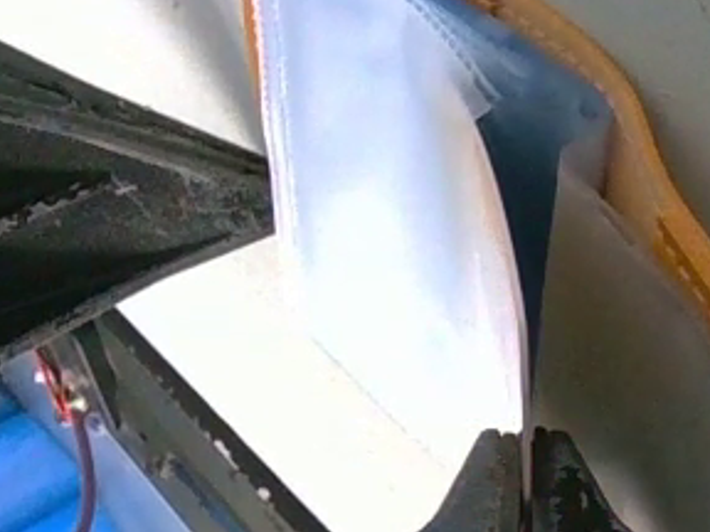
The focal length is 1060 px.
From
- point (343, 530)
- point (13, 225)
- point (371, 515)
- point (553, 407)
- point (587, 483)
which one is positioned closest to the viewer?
point (587, 483)

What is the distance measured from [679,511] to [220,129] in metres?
0.146

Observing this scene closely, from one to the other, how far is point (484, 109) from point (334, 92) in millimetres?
34

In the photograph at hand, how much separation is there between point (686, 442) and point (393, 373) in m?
0.078

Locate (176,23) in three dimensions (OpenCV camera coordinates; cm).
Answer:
(-3.6, -5.0, 23.4)

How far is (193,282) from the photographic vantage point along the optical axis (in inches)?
12.49

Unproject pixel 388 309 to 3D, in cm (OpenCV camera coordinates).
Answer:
(0.6, 0.8, 18.6)

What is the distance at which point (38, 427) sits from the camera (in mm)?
780

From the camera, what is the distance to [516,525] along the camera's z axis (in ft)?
0.351

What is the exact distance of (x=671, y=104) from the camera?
11.9 centimetres

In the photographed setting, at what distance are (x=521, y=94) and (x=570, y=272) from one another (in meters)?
0.023

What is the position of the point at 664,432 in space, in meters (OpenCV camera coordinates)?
(0.039, 0.021, 0.128)

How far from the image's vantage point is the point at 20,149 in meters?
0.197

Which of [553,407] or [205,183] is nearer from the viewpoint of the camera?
[553,407]

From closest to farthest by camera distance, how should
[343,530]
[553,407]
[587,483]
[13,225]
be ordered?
[587,483] < [553,407] < [13,225] < [343,530]

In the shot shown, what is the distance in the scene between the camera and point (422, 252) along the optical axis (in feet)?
0.551

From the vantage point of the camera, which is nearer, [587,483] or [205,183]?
[587,483]

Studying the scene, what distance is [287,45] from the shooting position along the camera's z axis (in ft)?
0.558

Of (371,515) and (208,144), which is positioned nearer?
(208,144)

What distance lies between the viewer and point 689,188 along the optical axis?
122 mm

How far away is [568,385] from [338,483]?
166 mm

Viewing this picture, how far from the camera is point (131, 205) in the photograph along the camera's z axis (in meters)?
0.205

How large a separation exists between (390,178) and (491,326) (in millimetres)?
28
